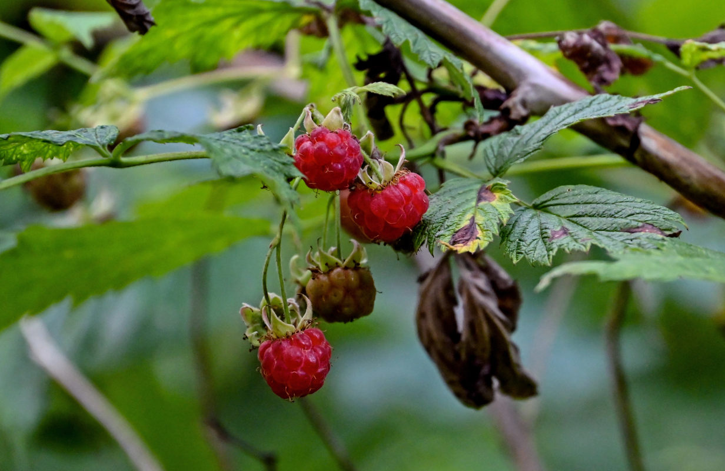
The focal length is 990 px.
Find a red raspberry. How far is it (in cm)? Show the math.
Pixel: (389, 206)
Endpoints: (355, 222), (424, 191)
Span in the image = √((424 - 355)² + (222 - 191)²) = 76 px
Actual span ≈ 1.4 cm
Distance from the camera = focal length × actual span / span in the image = 990 × 1.4 / 76 = 18.2 cm
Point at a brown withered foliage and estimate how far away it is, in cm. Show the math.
Pixel: (474, 330)
Endpoints: (451, 252), (493, 398)
Span in the image = √((493 - 451)² + (398 - 252)²) = 152 px
Actual span ≈ 3.5 cm
Distance from the camera = focal length × actual span / span in the image = 990 × 3.5 / 152 = 22.8 cm
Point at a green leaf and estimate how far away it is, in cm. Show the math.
Pixel: (556, 122)
Endpoints: (484, 156), (687, 86)
Span in the image = √((687 - 484)² + (156 - 86)²) = 215 px
Actual span ≈ 4.2 cm
Distance from the camera = focal length × actual span / span in the image = 990 × 4.2 / 215 = 19.3 cm
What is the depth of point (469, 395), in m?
0.23
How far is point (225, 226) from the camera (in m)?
0.27
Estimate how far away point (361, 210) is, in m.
0.19
